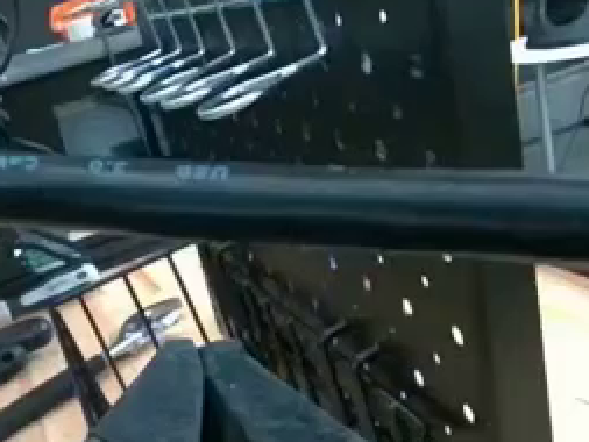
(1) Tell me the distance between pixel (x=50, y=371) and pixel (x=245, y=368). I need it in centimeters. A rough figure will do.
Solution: 50 cm
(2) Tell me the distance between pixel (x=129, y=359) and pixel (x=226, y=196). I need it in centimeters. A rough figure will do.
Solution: 48 cm
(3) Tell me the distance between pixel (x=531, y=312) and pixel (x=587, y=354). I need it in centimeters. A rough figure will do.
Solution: 28 cm
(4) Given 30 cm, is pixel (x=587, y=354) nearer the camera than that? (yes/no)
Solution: no
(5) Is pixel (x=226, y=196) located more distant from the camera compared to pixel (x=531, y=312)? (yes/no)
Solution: no
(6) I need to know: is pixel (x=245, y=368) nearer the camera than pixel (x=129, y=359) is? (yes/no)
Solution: yes
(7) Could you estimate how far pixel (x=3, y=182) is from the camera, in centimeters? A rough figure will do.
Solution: 7 cm
